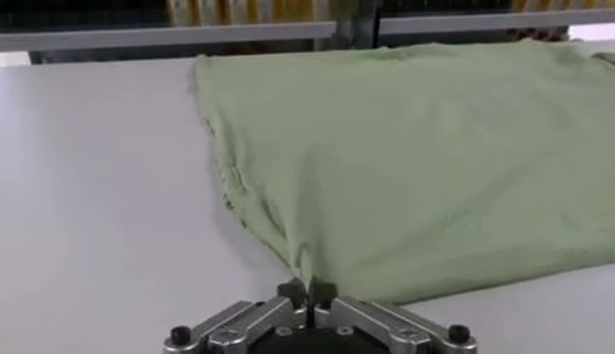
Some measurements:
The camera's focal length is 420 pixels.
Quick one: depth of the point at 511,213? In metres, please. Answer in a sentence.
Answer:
The camera sees the point at 511,213 at a depth of 0.313 m.
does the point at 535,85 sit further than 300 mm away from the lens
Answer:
yep
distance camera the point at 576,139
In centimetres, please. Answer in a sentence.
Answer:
From where the picture was taken, the point at 576,139 is about 41.3 cm away.
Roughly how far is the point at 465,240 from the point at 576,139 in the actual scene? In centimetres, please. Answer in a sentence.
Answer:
The distance separating the point at 465,240 and the point at 576,139 is roughly 21.2 cm.
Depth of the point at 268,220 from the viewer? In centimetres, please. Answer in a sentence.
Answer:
From the lens, the point at 268,220 is about 27.8 cm away.
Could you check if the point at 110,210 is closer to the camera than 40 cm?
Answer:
yep
